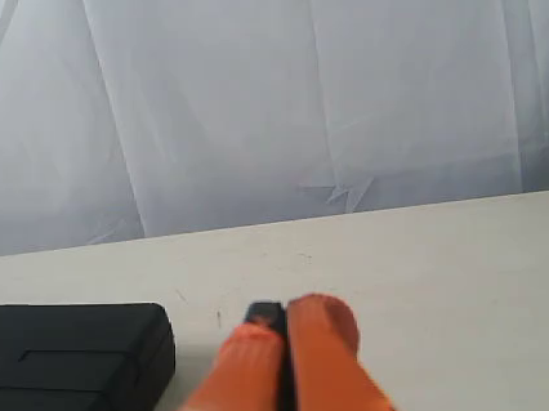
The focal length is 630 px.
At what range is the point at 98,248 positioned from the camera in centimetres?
72.1

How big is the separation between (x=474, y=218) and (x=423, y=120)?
0.470 feet

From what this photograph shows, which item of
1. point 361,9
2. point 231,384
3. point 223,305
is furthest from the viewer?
point 361,9

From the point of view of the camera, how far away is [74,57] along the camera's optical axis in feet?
2.298

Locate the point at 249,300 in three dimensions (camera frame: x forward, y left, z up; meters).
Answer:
(0.559, 0.022, -0.083)

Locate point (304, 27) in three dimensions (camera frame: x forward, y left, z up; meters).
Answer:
(0.686, -0.033, 0.195)

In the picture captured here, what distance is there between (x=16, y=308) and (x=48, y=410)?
5.03 inches

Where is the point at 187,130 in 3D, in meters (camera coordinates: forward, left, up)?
(0.736, 0.101, 0.087)

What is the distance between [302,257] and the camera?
622 millimetres

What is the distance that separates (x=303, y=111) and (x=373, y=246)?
0.195 m

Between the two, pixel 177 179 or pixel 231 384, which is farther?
pixel 177 179

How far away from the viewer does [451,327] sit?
0.480 metres

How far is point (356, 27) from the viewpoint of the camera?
68.6 cm

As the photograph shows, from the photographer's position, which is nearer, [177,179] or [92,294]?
[92,294]

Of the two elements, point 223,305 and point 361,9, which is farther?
point 361,9

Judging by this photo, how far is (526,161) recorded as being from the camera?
2.452ft

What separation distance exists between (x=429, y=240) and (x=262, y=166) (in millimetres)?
231

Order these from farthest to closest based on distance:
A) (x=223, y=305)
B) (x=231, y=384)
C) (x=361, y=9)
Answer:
(x=361, y=9)
(x=223, y=305)
(x=231, y=384)

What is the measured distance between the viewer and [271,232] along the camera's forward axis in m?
0.688

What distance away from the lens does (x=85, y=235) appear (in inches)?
31.20

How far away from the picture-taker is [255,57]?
701 millimetres

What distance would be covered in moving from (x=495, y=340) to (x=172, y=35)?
45.4 cm

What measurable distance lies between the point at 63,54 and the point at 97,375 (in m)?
0.443
